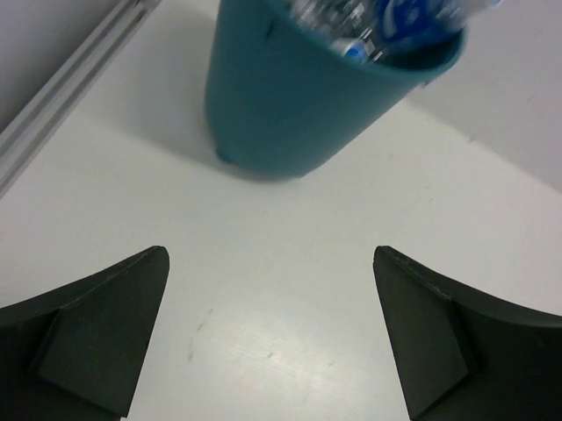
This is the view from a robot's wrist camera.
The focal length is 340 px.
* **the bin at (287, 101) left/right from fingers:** 1.0cm right.
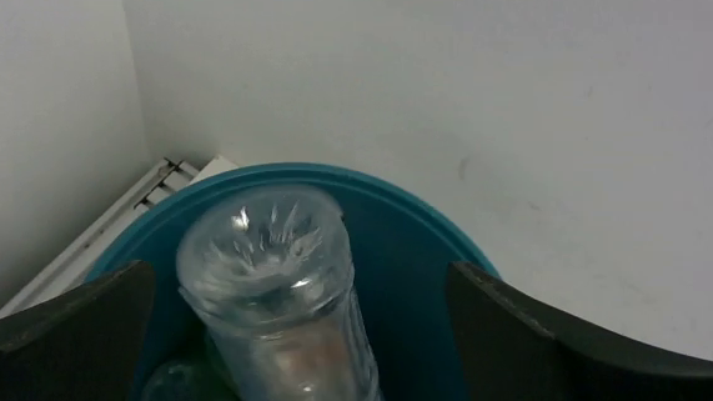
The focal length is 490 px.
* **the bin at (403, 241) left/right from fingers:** 6.2cm right.
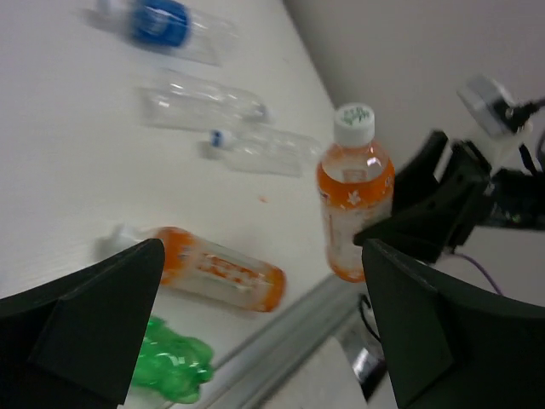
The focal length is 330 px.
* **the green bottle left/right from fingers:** 9.2cm left.
